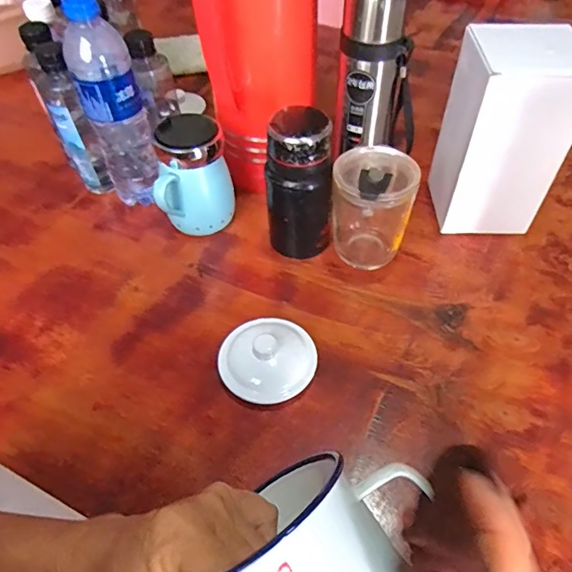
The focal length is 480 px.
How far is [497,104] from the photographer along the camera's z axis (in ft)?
1.514

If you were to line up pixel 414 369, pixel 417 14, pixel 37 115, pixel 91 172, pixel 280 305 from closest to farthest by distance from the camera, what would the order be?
pixel 414 369 → pixel 280 305 → pixel 91 172 → pixel 37 115 → pixel 417 14

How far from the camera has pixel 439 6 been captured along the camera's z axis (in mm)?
1065

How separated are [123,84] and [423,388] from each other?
0.443 m

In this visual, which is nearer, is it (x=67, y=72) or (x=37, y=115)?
(x=67, y=72)

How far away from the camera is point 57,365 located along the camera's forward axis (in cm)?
49.1

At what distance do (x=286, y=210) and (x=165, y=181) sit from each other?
0.132 metres

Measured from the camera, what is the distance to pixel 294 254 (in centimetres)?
56.6

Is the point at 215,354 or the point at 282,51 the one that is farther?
the point at 282,51

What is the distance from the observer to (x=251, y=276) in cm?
56.1

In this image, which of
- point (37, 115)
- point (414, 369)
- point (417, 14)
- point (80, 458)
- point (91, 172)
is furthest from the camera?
point (417, 14)

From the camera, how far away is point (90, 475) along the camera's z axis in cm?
41.8

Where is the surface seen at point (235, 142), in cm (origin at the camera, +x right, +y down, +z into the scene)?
(-6.3, -17.8, 61.0)

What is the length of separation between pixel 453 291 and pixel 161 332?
324mm

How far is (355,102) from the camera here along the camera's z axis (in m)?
0.524

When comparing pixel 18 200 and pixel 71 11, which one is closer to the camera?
pixel 71 11

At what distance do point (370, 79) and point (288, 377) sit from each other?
12.43 inches

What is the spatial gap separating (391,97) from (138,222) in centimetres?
34.3

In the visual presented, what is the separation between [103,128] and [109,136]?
0.043 feet

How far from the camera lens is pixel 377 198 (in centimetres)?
46.7

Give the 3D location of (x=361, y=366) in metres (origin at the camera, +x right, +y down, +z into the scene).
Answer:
(0.076, 0.081, 0.473)

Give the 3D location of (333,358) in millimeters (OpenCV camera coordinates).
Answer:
(48, 74, 478)

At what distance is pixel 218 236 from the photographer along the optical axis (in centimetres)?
60.3
